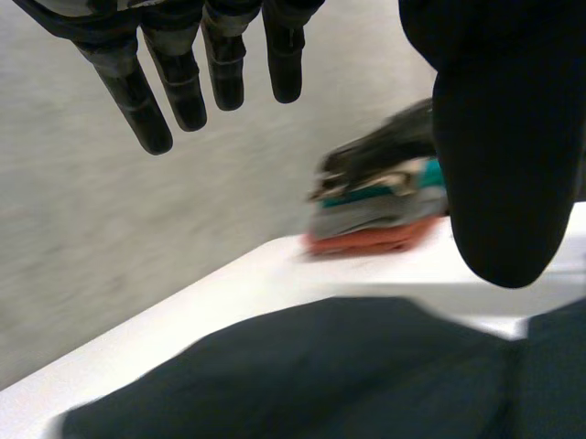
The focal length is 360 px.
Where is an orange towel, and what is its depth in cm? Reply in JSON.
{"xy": [371, 241], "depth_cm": 60.7}
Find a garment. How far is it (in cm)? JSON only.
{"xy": [387, 210], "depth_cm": 56.5}
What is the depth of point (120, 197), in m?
0.69
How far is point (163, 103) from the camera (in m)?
0.78
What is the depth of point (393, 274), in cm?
51.2
